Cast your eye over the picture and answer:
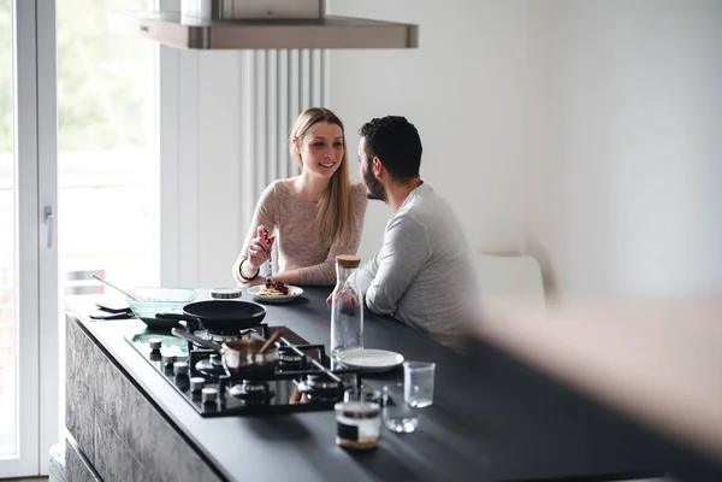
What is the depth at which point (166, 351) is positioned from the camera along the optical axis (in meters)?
3.19

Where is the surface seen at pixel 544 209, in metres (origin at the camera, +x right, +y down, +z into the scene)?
(0.85, -0.15, 5.42)

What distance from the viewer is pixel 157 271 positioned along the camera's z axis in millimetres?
5059

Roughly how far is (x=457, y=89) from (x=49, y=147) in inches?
73.0

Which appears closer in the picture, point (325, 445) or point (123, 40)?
point (325, 445)

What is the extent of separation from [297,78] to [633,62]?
4.61ft

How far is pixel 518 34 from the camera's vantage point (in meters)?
5.47

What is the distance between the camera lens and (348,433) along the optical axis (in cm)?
232

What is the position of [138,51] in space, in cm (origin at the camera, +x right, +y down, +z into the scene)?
(-94, -80, 495)

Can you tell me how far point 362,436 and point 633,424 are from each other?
62 centimetres

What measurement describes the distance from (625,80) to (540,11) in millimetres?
776

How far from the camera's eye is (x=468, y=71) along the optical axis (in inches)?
213

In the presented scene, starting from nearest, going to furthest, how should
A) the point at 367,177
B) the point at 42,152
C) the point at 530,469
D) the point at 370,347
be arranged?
the point at 530,469 → the point at 370,347 → the point at 367,177 → the point at 42,152

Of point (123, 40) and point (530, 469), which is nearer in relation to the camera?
point (530, 469)

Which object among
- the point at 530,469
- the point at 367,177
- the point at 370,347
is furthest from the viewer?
the point at 367,177

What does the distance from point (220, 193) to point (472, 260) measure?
1757 mm

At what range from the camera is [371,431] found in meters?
2.32

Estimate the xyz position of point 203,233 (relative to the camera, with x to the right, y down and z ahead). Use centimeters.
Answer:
(-68, -3, 508)

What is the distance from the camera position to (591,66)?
501cm

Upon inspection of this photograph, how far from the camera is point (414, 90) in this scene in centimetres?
531

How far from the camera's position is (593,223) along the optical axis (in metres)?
5.04

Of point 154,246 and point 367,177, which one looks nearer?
point 367,177

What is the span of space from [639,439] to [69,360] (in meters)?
2.16
